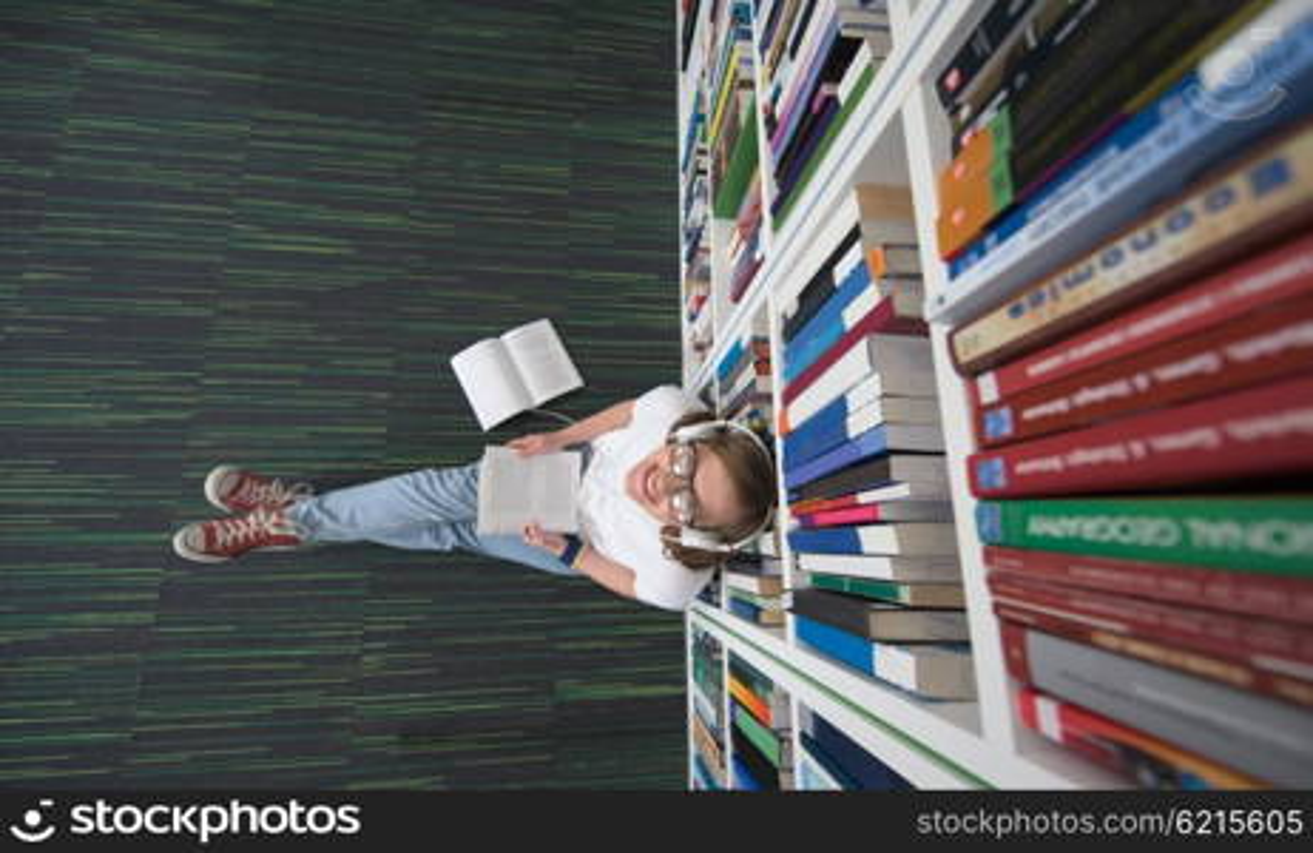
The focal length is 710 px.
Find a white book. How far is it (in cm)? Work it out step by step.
Pixel: (885, 567)
Endpoints: (800, 561), (959, 572)
Apparent size = sqrt((959 - 800)^2 + (572 - 561)^2) = 159 px
Physical size: about 16.8 cm
Distance = focal length * physical size / apparent size = 710 * 16.8 / 159 = 75.0 cm
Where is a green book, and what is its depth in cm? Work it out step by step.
Pixel: (893, 589)
Endpoints: (808, 575), (964, 598)
Apparent size = sqrt((964 - 808)^2 + (598 - 575)^2) = 158 px
Physical size: about 16.4 cm
Distance = focal length * physical size / apparent size = 710 * 16.4 / 158 = 73.7 cm
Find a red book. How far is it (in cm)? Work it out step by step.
Pixel: (854, 336)
Endpoints: (785, 390), (908, 317)
Apparent size = sqrt((908 - 785)^2 + (390 - 317)^2) = 143 px
Physical size: about 15.6 cm
Distance = focal length * physical size / apparent size = 710 * 15.6 / 143 = 77.5 cm
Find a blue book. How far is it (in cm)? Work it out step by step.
Pixel: (896, 661)
Endpoints: (797, 632), (973, 680)
Apparent size = sqrt((973 - 797)^2 + (680 - 632)^2) = 182 px
Physical size: about 17.9 cm
Distance = focal length * physical size / apparent size = 710 * 17.9 / 182 = 69.8 cm
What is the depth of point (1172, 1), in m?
0.48
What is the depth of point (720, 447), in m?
1.16
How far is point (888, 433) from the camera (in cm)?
74.6
